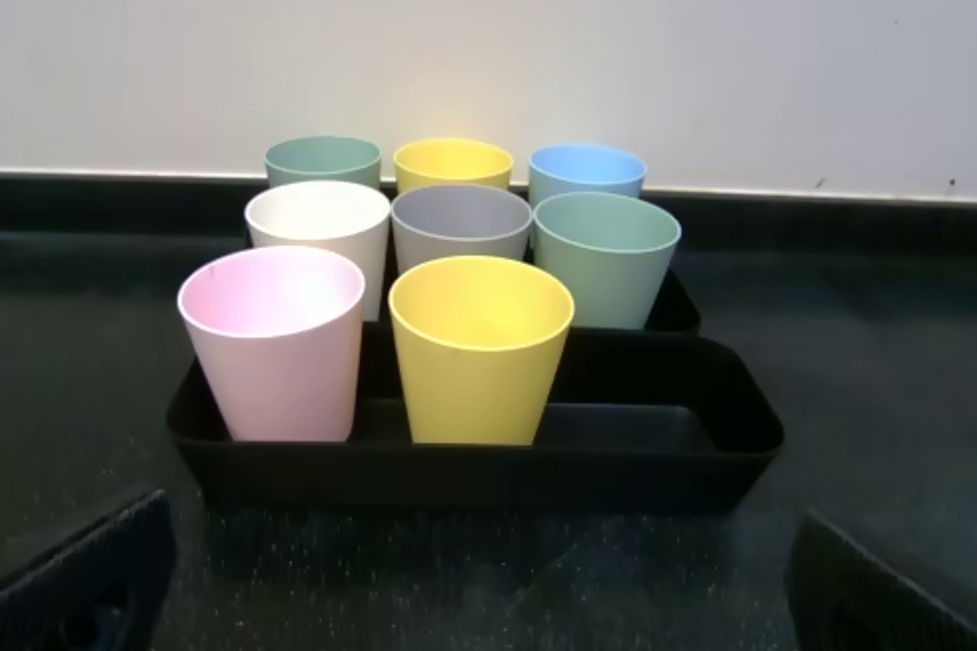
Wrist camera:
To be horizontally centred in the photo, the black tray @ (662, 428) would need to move left.
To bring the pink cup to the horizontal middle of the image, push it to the right.
